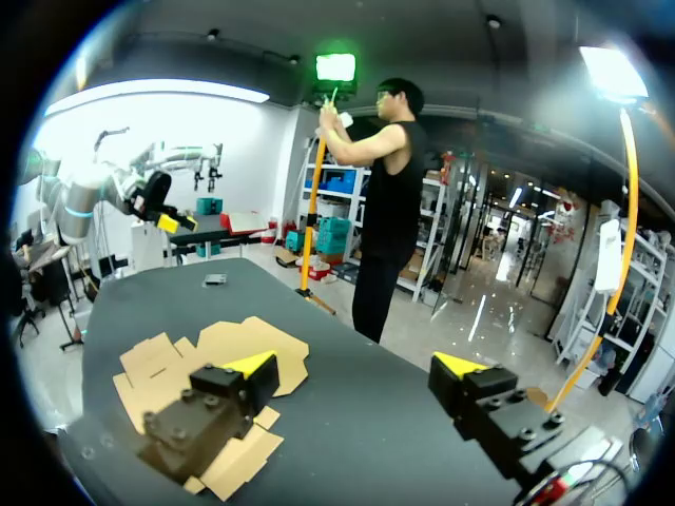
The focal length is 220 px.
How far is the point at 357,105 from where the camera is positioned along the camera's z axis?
2974 mm

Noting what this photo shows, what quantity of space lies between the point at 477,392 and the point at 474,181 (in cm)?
322.2

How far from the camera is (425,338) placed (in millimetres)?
1898

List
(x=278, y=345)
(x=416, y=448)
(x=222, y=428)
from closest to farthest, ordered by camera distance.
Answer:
(x=222, y=428) < (x=416, y=448) < (x=278, y=345)

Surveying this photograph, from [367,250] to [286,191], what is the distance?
3.05m

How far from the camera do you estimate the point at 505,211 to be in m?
4.23

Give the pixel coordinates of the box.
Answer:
(157, 364)

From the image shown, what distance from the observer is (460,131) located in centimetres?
255.8

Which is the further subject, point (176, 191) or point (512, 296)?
point (512, 296)

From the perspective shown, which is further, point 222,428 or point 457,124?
point 457,124

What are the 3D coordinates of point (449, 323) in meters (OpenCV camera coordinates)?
(1.066, 0.577, 2.230)

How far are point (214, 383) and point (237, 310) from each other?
0.55m

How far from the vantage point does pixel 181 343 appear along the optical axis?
0.36 m

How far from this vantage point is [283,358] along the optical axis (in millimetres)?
419

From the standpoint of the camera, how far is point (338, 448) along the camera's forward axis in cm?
25.3

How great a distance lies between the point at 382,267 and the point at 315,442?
833 millimetres

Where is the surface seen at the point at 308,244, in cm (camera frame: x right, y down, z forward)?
(-26.6, -16.0, 129.4)

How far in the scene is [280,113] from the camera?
3.00 metres
